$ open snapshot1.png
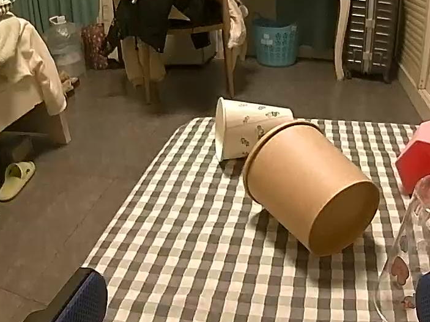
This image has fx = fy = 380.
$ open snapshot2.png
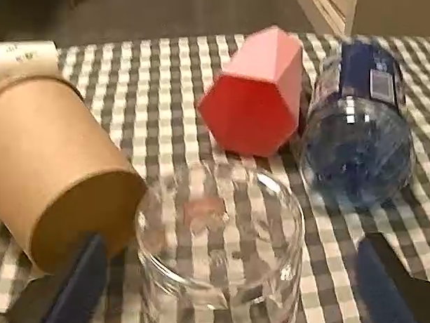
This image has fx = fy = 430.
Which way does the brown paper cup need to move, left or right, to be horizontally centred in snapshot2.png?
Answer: right
